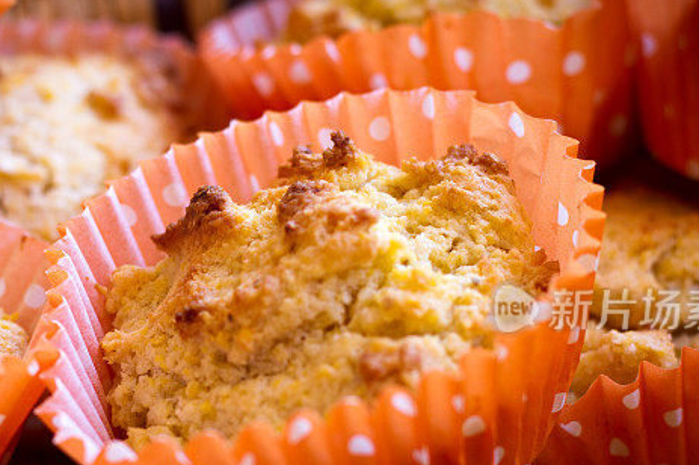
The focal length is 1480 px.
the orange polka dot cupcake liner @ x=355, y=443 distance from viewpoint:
165 millimetres
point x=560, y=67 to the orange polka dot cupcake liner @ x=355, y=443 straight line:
82 millimetres
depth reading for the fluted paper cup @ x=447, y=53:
221 millimetres
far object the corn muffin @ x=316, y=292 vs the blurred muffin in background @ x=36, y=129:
the blurred muffin in background
